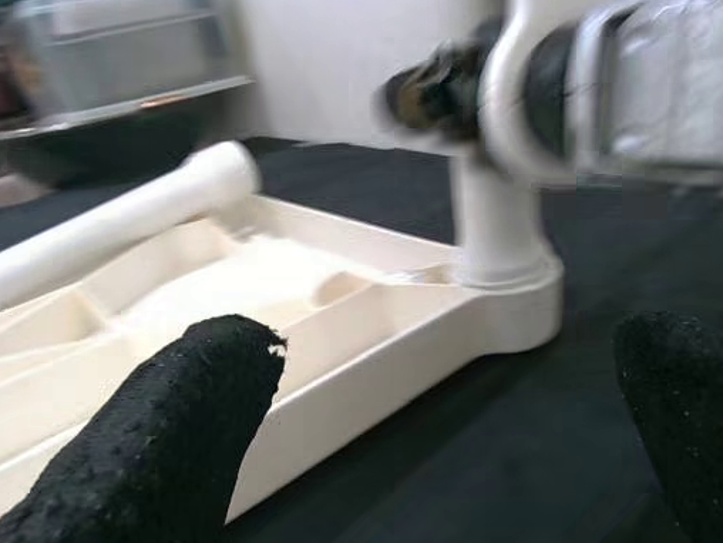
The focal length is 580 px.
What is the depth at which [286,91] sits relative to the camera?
2.706ft

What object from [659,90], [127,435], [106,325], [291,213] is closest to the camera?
[127,435]

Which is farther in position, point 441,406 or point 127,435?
point 441,406

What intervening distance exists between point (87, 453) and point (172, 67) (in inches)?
33.42

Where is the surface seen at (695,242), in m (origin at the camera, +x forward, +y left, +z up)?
(0.355, -0.211, 0.018)

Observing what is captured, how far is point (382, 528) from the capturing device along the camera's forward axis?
199 mm

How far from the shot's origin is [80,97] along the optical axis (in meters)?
0.771

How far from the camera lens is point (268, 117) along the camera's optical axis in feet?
2.900

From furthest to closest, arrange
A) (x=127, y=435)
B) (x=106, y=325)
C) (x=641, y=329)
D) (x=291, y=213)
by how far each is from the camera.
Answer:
(x=291, y=213) → (x=106, y=325) → (x=641, y=329) → (x=127, y=435)

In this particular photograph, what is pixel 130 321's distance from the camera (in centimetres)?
36.9

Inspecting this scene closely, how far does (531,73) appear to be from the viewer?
0.199 m

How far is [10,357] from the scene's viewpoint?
0.304 m

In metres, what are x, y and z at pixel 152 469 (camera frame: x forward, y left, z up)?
(0.062, 0.022, -0.021)

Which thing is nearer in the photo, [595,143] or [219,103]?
[595,143]

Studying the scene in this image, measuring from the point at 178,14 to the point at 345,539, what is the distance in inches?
30.93

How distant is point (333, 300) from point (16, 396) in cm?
14.9

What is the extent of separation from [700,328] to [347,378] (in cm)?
16.3

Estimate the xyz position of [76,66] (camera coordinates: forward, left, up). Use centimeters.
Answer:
(75.8, 35.9, 25.8)

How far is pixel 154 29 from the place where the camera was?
31.21 inches

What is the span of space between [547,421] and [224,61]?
2.542ft

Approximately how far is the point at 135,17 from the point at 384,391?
0.719m

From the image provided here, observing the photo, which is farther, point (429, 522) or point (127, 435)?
point (429, 522)

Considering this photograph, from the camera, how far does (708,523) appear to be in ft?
0.237
